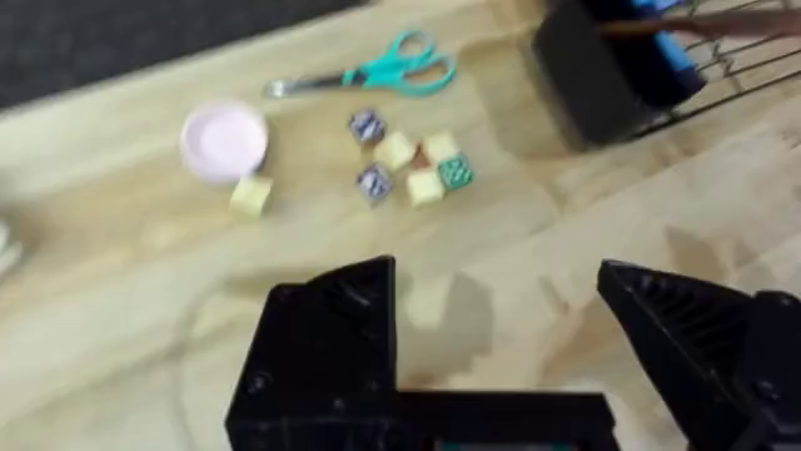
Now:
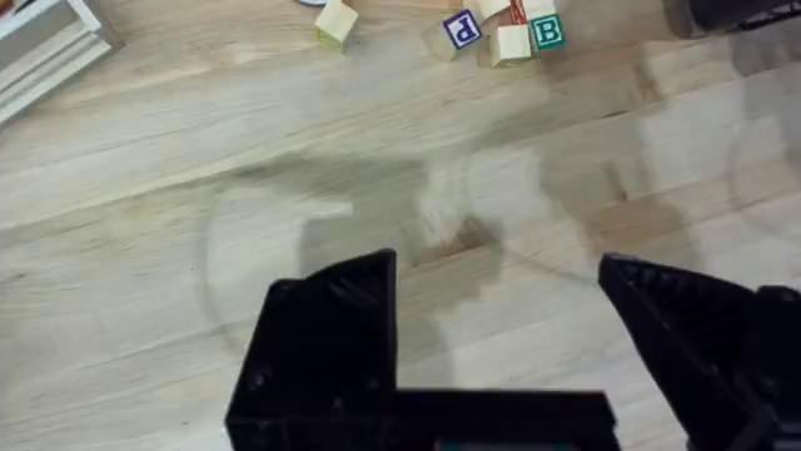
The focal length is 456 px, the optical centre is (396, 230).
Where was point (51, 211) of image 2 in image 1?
out of view
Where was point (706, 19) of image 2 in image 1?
[600, 134]
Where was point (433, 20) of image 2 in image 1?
[348, 178]
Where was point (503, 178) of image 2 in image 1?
[443, 313]
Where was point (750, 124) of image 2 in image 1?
[665, 219]
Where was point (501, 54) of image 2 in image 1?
[417, 196]
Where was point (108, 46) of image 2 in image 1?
[21, 250]
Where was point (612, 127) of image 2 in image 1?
[538, 244]
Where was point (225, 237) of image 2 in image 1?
[156, 433]
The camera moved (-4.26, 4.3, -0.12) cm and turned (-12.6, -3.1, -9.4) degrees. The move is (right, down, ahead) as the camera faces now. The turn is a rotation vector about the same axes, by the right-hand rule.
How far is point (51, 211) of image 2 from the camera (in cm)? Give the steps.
Match in image 1: out of view, so can't triangulate
Depth by eye ≈ 41.1 cm
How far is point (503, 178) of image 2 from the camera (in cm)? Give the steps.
Match in image 1: (443, 313)
Lens distortion: small
Corrected for the turn = (443, 313) rotated by (12.6, 3.1, 9.4) degrees = (461, 221)
Disparity in y = 221 − 178 = 43 px
Pixels from centre = 221 − 230 = -9 px
Depth = (focal length × move down − pixels from centre × move ahead) / disparity = (456 × 4.3 − (-9) × (-0.12)) / 43 = (1960.8 − 1.08) / 43 = 1959.72 / 43 = 45.6 cm
